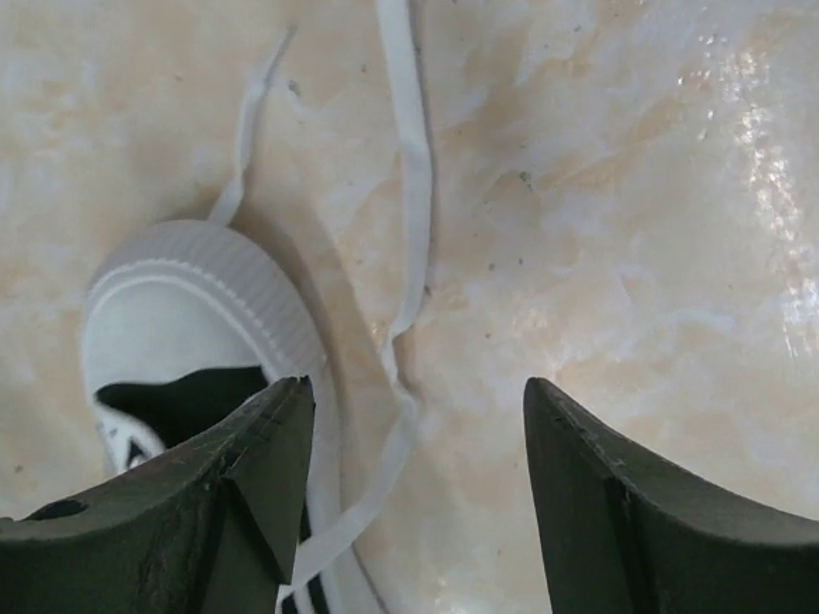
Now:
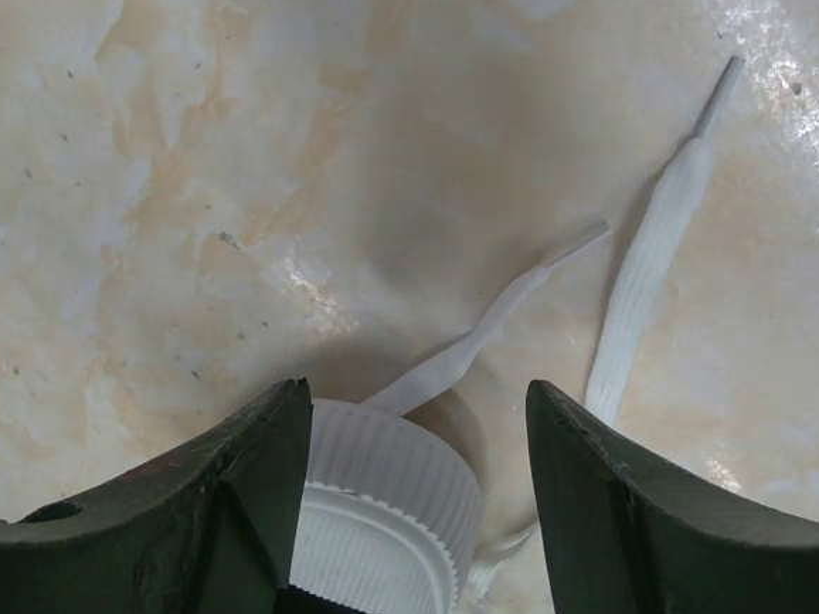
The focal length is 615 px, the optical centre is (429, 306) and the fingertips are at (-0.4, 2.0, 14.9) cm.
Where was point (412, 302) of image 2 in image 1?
[665, 276]
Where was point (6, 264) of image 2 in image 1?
[293, 140]
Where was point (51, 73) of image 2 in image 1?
out of view
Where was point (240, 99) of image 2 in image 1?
[599, 67]
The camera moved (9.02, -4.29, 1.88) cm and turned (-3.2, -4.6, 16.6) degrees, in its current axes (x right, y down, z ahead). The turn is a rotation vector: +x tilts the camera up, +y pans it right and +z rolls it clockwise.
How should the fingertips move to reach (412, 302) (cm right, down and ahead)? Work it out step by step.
In image 1: (665, 276)
Lens distortion: small
Without the rotation = (665, 276) rotated by (3.2, 4.6, -16.6) degrees = (700, 164)
Shift in x = 700 - 412 = 288 px
Pixels from centre = 700 - 429 = 271 px
Depth = (focal length * move right - pixels from centre * move ahead) / shift = (615 * 9.02 - 271 * 1.88) / 288 = (5547.3 - 509.48) / 288 = 5037.82 / 288 = 17.5 cm
Right of the camera = (x - centre x) * depth / focal length = (412 - 429) * 17.5 / 615 = -0.5 cm
Down from the camera = (y - centre y) * depth / focal length = (302 - 306) * 17.5 / 615 = -0.1 cm
Offset = (right, down, depth) - fingertips = (-0.5, -0.1, 17.5) - (-0.4, 2.0, 14.9) = (-0.1, -2.1, 2.6) cm
Would closing now pinch that exact spot? no
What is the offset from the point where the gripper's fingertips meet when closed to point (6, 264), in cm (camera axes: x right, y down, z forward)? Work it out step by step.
In image 1: (293, 140)
Lens distortion: small
Without the rotation = (293, 140) rotated by (3.2, 4.6, -16.6) degrees = (295, 145)
Shift in x = 295 - 6 = 289 px
Pixels from centre = 295 - 429 = -134 px
Depth = (focal length * move right - pixels from centre * move ahead) / shift = (615 * 9.02 - (-134) * 1.88) / 289 = (5547.3 - (-251.92)) / 289 = 5799.22 / 289 = 20.1 cm
Right of the camera ~ -14.0 cm
Down from the camera ~ -1.4 cm
Offset = (right, down, depth) - fingertips = (-14.0, -1.4, 20.1) - (-0.4, 2.0, 14.9) = (-13.6, -3.4, 5.2) cm
Would closing now pinch that exact spot? no
